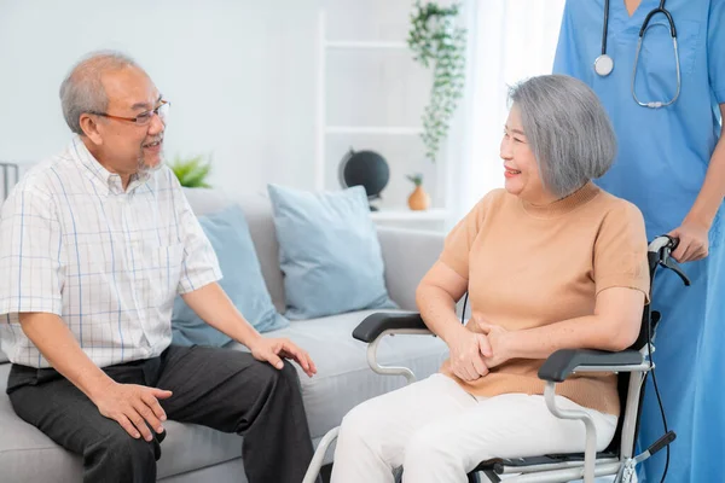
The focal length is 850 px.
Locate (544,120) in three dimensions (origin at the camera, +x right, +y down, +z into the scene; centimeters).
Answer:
(34, -22, 157)

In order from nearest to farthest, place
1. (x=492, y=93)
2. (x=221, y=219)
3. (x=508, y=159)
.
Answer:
1. (x=508, y=159)
2. (x=221, y=219)
3. (x=492, y=93)

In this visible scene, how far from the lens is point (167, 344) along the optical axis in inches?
76.9

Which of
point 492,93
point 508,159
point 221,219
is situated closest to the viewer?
point 508,159

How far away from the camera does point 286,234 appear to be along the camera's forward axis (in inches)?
107

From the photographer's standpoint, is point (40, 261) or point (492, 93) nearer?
point (40, 261)

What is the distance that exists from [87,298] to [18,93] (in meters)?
2.00

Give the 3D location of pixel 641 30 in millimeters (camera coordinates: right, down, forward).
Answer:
(574, -434, 1747)

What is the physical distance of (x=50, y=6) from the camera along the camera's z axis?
11.5ft

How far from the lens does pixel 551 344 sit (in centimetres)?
152

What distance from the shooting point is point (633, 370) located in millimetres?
1451

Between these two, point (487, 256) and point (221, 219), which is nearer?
point (487, 256)

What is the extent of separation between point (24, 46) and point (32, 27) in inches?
3.4

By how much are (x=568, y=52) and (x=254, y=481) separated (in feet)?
3.83

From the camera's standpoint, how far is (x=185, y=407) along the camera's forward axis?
1851 millimetres

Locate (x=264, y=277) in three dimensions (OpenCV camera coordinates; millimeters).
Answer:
(-320, 116, 2756)

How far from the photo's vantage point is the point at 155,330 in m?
1.90

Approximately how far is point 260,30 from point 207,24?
0.86 feet

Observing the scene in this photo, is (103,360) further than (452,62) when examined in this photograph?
No

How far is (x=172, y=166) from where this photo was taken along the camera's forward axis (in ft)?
11.4

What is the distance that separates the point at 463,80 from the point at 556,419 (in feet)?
8.75

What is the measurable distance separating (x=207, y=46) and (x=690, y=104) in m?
2.63

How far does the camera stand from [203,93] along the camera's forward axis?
3.88m
